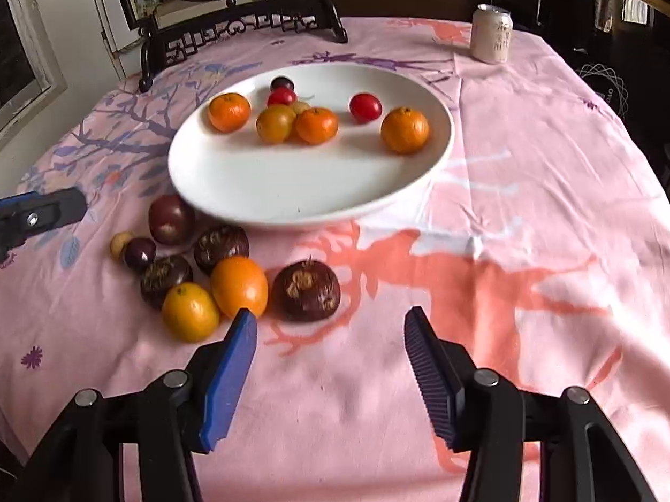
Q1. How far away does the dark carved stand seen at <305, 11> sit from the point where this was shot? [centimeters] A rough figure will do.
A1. 52 centimeters

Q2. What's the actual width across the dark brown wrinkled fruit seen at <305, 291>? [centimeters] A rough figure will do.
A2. 4 centimeters

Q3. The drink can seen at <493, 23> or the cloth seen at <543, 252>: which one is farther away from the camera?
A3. The drink can

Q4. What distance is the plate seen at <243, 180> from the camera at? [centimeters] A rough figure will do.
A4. 27 centimeters

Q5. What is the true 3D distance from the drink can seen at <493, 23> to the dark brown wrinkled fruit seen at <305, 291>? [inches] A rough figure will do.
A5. 18 inches

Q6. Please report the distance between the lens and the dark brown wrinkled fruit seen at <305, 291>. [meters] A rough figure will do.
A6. 0.18 meters

